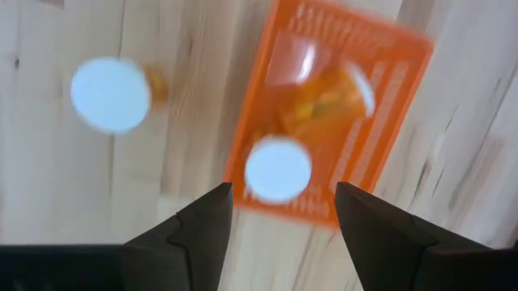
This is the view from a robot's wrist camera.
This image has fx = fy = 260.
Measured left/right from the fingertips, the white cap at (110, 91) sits ten centimetres to the left.
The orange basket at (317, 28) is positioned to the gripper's right.
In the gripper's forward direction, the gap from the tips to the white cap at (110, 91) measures six centimetres.
